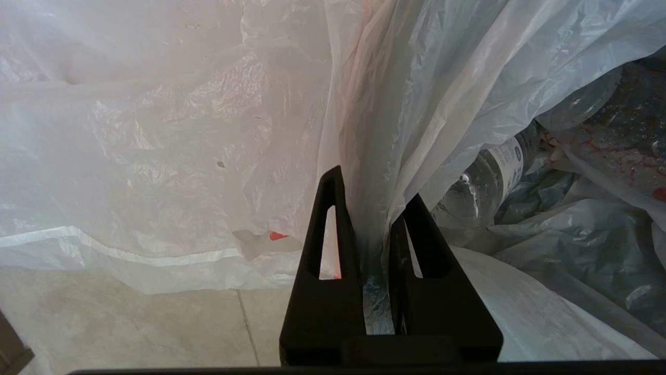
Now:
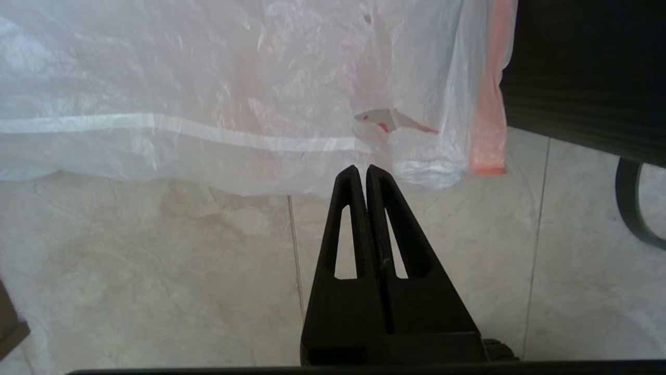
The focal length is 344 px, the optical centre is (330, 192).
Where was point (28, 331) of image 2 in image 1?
[33, 355]
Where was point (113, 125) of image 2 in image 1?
[41, 241]
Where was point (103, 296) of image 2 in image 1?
[85, 330]
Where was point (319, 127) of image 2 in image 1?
[201, 241]
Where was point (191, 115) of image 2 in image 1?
[97, 235]
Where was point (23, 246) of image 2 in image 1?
[18, 294]
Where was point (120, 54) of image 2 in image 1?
[36, 192]
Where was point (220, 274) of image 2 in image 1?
[179, 314]
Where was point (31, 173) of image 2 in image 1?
out of view
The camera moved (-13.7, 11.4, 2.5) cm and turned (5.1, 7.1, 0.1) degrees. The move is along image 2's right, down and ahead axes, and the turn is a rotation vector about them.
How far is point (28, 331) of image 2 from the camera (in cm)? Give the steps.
Match in image 1: (33, 355)
Lens distortion: small
With the camera's turn undone = (33, 355) rotated by (-5.1, -7.1, -0.1) degrees = (-70, 420)
Disparity in x = -70 − 28 = -98 px
Pixels from centre = -70 − 330 = -400 px
Depth = (focal length × move right − pixels from centre × move ahead) / disparity = (344 × (-13.7) − (-400) × 2.5) / (-98) = (-4712.8 − (-1000)) / (-98) = -3712.8 / (-98) = 37.9 cm
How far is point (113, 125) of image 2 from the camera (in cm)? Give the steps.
Match in image 1: (41, 241)
Lens distortion: small
With the camera's turn undone = (41, 241) rotated by (-5.1, -7.1, -0.1) degrees = (-47, 282)
Disparity in x = -47 − 113 = -160 px
Pixels from centre = -47 − 330 = -377 px
Depth = (focal length × move right − pixels from centre × move ahead) / disparity = (344 × (-13.7) − (-377) × 2.5) / (-160) = (-4712.8 − (-942.5)) / (-160) = -3770.3 / (-160) = 23.6 cm
